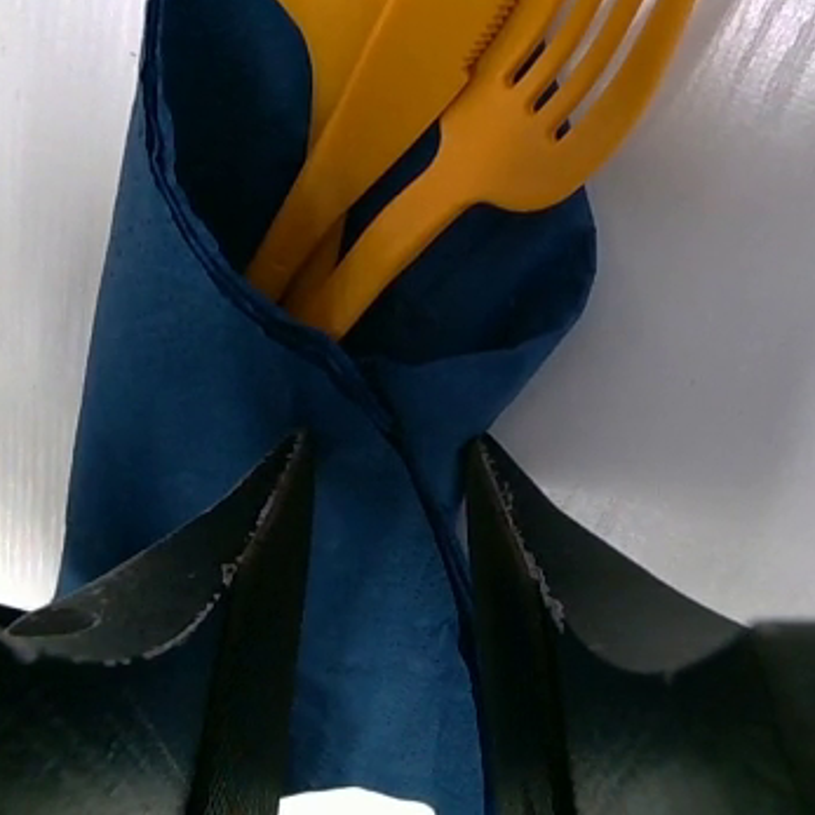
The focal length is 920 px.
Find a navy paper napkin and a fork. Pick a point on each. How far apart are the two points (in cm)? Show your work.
Navy paper napkin: at (205, 374), depth: about 15.4 cm
Fork: at (513, 151), depth: about 12.7 cm
Difference in the image plane: about 5.8 cm
Depth difference = 15.4 - 12.7 = 2.7 cm
Total distance = sqrt(difference in the image plane^2 + depth difference^2) = sqrt(5.8^2 + 2.7^2) = 6.4 cm
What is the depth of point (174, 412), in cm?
16.0
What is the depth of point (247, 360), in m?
0.150
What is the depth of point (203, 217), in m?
0.143
